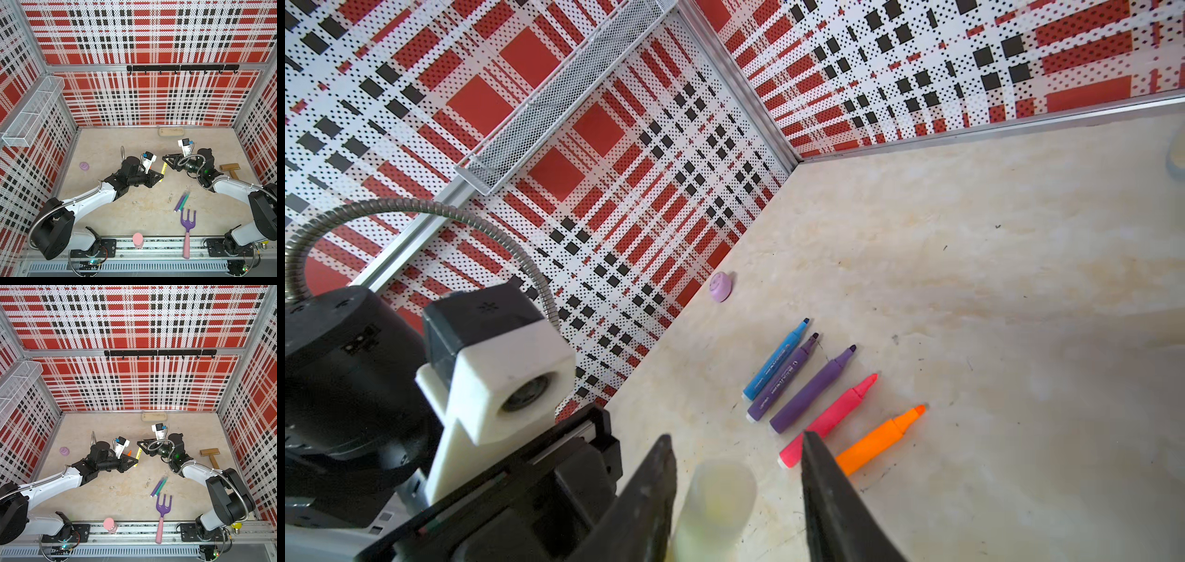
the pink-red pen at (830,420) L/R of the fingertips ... Right
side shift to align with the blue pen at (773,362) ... Right by 42 mm
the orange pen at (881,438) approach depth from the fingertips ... 115 mm
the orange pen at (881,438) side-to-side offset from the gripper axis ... Right by 117 mm
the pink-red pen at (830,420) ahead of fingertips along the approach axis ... 150 mm
